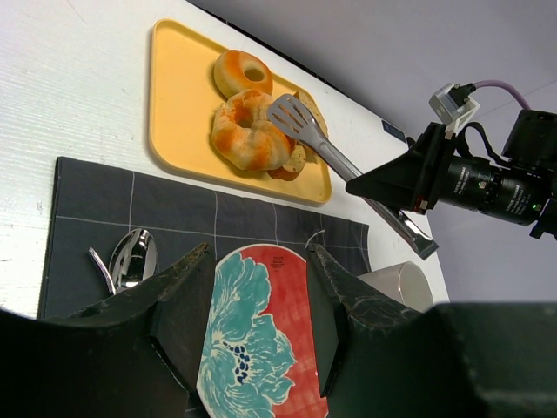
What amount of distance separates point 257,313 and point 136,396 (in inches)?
13.04

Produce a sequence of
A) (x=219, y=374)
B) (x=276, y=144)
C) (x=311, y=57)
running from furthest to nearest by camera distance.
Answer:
(x=311, y=57) > (x=276, y=144) > (x=219, y=374)

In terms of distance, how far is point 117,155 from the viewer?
35.1cm

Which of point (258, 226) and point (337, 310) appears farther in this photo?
point (258, 226)

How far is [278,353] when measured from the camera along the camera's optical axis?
39.2cm

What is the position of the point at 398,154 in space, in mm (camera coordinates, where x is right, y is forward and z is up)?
(306, 826, 140)

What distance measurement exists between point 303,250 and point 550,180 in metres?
0.29

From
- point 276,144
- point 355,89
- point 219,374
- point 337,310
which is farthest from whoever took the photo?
point 355,89

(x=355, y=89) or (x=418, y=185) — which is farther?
(x=355, y=89)

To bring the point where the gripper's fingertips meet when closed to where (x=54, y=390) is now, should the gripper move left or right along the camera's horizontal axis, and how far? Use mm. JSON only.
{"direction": "left", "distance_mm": 25}

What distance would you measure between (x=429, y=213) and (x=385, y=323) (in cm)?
90.3

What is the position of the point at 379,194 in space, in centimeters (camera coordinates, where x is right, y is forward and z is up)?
(12.5, 39.8, 2.1)

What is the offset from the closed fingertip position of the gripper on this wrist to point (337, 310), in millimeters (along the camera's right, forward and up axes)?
(20, -70, -6)

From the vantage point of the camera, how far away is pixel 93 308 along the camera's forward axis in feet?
0.26

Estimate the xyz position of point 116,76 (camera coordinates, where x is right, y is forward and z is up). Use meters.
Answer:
(-0.174, 0.380, 0.152)

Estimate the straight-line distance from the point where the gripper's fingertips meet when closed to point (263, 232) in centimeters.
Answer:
29.8

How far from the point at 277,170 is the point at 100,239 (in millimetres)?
252

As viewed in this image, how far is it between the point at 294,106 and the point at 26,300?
0.34 m

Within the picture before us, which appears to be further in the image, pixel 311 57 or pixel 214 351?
pixel 311 57

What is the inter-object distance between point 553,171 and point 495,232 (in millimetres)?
494

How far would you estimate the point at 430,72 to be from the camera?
0.70m

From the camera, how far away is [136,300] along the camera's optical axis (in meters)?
0.09

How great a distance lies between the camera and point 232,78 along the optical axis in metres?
0.46

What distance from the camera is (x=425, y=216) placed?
815mm

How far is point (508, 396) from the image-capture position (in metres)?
0.03

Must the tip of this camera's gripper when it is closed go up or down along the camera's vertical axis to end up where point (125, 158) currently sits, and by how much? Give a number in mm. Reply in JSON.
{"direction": "up", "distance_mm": 73}

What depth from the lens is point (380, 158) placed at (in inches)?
29.69
